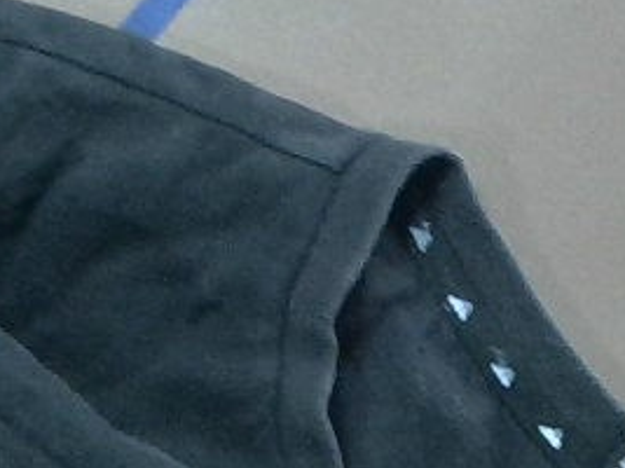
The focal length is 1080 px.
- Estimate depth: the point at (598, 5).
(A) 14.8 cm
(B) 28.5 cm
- B
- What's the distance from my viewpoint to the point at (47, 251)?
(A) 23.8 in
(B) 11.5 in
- B
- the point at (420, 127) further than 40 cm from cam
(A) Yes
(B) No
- B
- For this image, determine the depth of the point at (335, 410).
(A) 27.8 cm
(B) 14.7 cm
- A
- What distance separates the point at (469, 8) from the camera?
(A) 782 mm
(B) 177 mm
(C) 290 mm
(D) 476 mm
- C
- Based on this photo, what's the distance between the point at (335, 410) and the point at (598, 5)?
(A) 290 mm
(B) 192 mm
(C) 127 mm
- C
